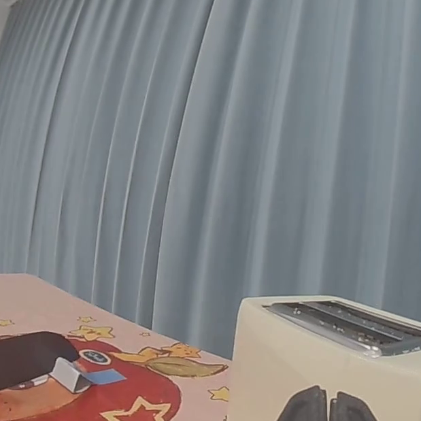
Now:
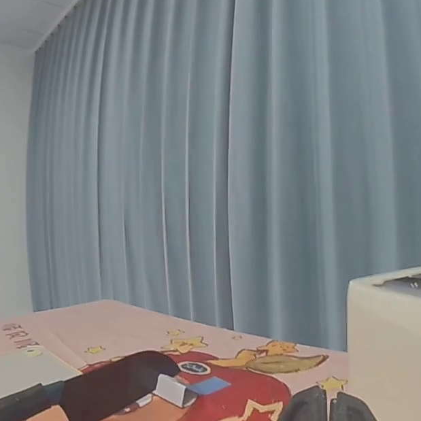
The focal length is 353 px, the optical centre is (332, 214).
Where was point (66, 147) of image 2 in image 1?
[20, 109]
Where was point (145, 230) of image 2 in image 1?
[82, 210]
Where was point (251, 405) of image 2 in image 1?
[139, 401]
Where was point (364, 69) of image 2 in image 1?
[322, 92]
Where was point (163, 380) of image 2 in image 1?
[61, 363]
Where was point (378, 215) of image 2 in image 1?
[309, 236]
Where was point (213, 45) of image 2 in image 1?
[184, 38]
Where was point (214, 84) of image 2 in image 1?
[177, 77]
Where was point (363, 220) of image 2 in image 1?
[294, 238]
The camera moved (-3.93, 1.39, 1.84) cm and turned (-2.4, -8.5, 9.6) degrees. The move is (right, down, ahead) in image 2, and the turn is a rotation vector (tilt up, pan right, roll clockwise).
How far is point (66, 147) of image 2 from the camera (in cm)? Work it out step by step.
Match in image 1: (20, 109)
Lens distortion: too large to triangulate
Depth ≈ 217.7 cm
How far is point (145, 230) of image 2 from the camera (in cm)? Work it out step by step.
Match in image 1: (82, 210)
Lens distortion: too large to triangulate
Depth ≈ 161.3 cm
